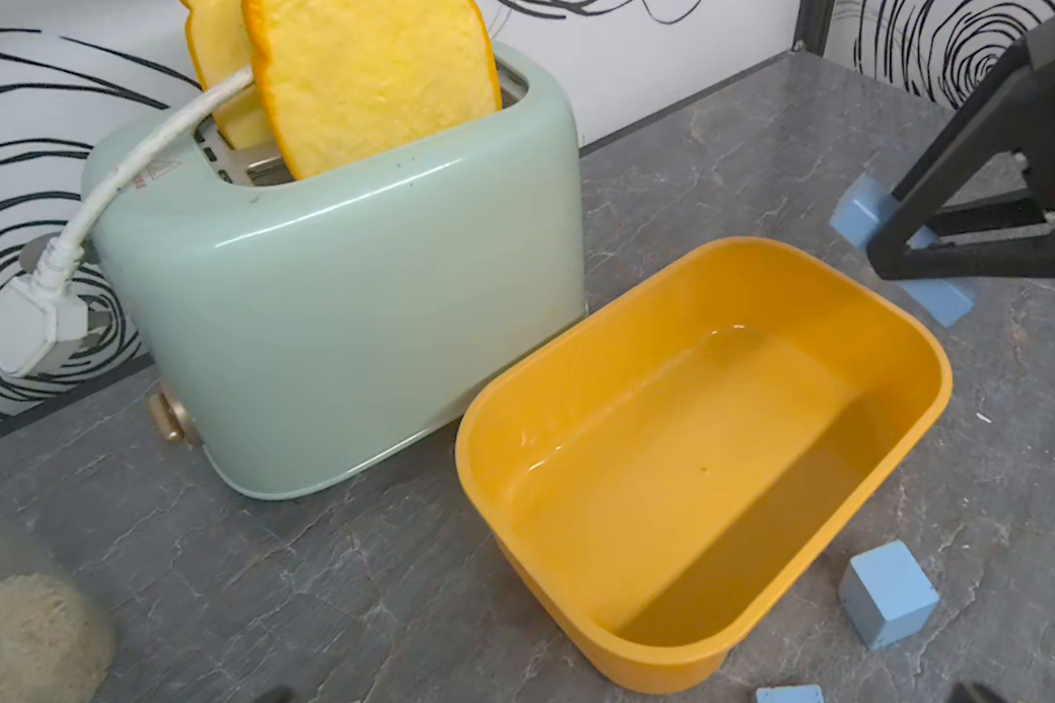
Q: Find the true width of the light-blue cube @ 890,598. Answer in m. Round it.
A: 0.04 m.
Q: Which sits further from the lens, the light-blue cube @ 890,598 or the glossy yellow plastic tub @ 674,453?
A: The glossy yellow plastic tub.
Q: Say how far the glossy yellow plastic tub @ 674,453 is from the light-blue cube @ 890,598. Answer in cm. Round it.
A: 13 cm.
